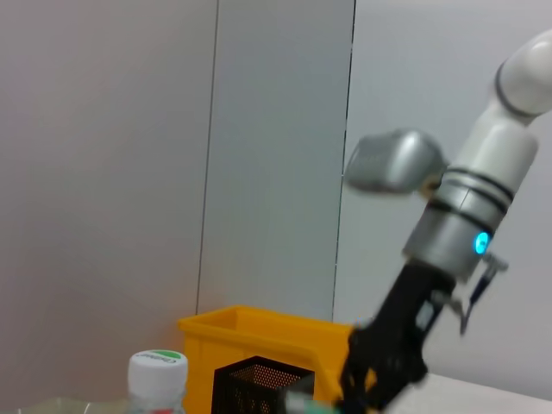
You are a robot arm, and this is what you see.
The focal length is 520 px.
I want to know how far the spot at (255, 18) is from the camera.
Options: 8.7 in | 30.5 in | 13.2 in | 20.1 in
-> 30.5 in
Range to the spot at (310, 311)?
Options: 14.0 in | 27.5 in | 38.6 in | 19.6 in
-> 38.6 in
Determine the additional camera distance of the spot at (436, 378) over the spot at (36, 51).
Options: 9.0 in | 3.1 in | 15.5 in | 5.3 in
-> 15.5 in
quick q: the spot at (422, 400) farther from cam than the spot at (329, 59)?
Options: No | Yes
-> No
